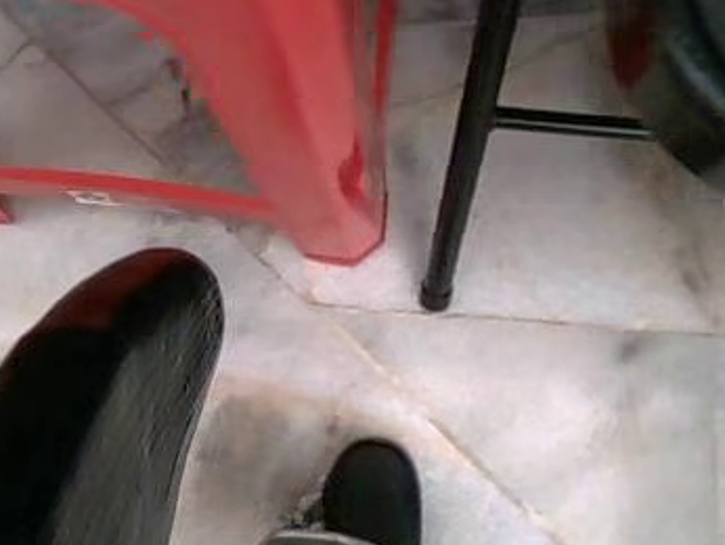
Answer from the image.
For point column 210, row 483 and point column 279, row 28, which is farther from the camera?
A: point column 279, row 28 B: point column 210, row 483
B
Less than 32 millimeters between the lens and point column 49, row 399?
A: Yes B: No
B
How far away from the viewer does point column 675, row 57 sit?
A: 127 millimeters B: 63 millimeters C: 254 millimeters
C
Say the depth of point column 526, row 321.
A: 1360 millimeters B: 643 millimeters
B
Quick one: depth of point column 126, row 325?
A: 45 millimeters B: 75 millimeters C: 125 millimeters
B
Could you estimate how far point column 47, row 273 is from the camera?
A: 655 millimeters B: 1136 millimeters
A
